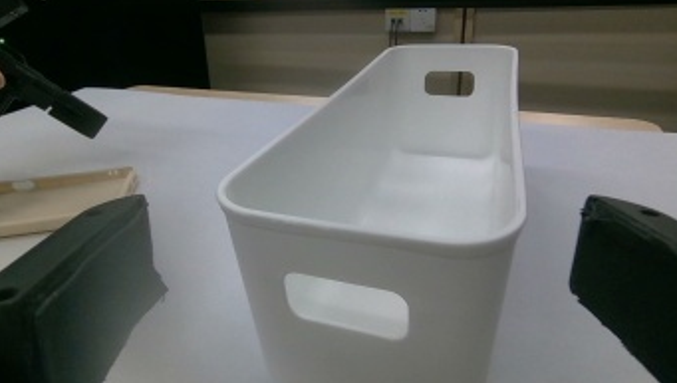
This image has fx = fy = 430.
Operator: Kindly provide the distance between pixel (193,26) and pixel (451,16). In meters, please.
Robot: 0.859 meters.
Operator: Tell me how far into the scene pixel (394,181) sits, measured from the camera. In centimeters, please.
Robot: 34.7 centimeters.
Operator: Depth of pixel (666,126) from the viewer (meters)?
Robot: 1.396 meters.
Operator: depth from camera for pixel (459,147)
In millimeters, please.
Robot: 378 millimeters.
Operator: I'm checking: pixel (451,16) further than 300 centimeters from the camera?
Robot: Nope.
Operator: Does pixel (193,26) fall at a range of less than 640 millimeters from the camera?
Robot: Nope.
